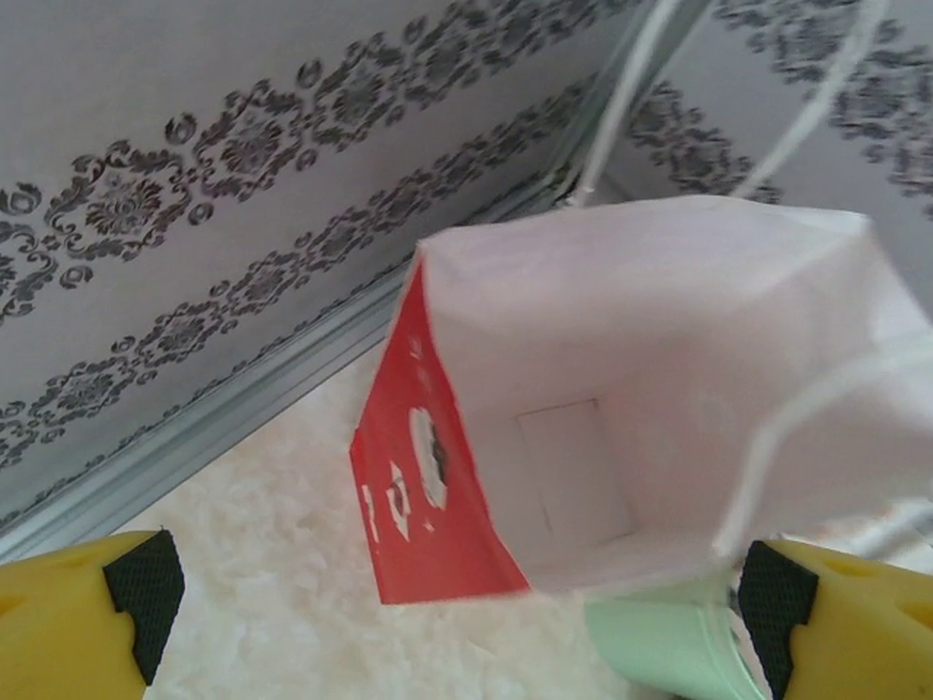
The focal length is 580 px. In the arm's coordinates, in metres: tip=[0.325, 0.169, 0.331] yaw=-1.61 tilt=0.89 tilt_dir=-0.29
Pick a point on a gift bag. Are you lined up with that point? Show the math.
Gift bag: pixel (578, 426)
Going straight down, the gripper lands at: (319, 584)
Error right in the picture ≈ 0.195 m
Error up in the picture ≈ 0.123 m
Picture right, in the arm's axes = (cos(yaw), sin(yaw)) = (cos(-1.61), sin(-1.61)) = (-0.039, -0.999)
Picture up, in the arm's axes = (-sin(yaw), cos(yaw)) = (0.999, -0.039)
Move = error right · picture right + error up · picture up = 0.195 · (-0.039, -0.999) + 0.123 · (0.999, -0.039) = (0.115, -0.200) m
New position = tip + move = (0.325, 0.169) + (0.115, -0.200) = (0.440, -0.031) m
Length of the move = √(0.115² + (-0.200)²) = 0.231 m
Lined up (within 0.02 m)? 0.231 ≥ 0.02, so no
